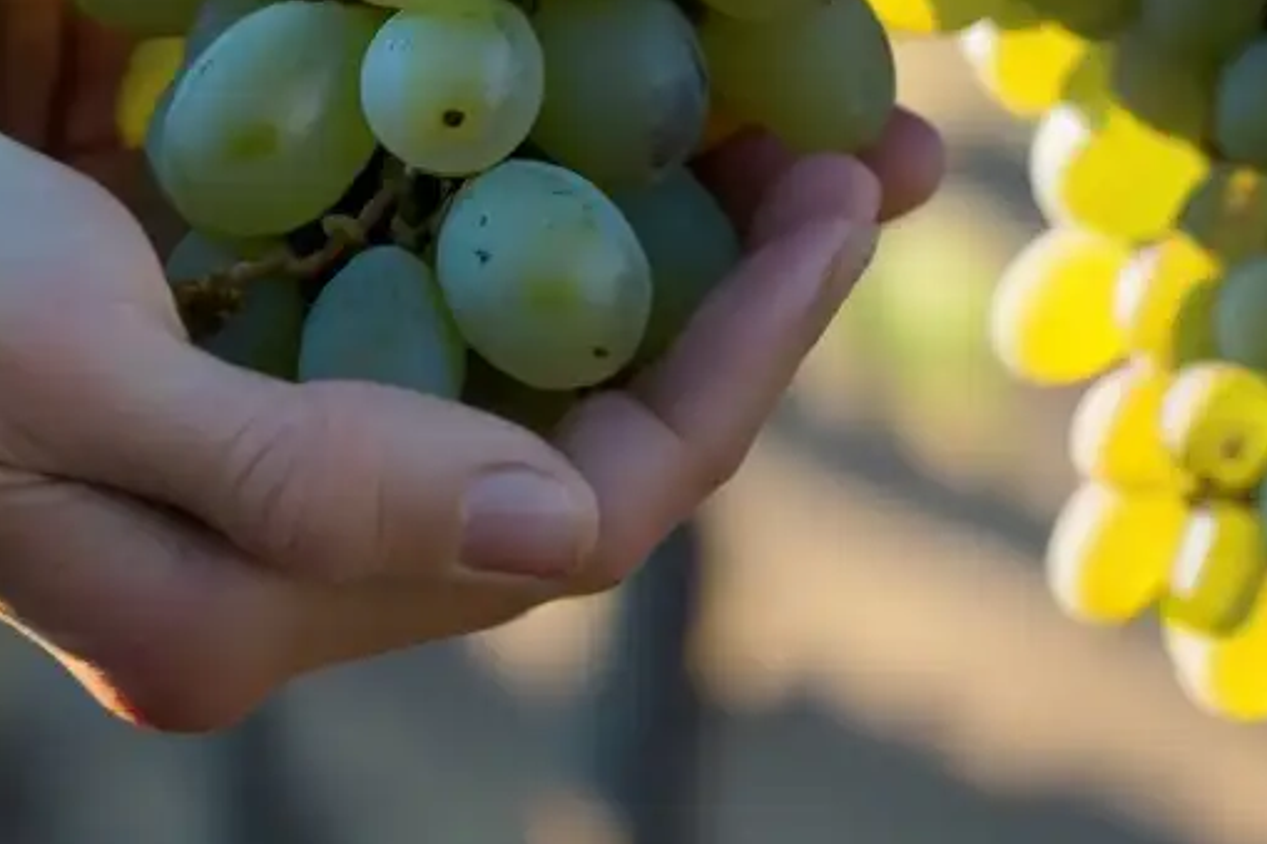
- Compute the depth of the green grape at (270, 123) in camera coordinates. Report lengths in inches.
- It's about 18.7 in away.
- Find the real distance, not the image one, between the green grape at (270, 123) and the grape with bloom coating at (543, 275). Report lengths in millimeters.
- It comes to 39 mm.
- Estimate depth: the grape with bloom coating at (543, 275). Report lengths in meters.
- The grape with bloom coating at (543, 275) sits about 0.463 m away.
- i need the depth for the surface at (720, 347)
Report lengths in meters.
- Looks like 0.484 m.
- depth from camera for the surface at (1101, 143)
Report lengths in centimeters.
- Roughly 58.1 cm from the viewpoint.
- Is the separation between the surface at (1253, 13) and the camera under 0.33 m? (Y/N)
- N
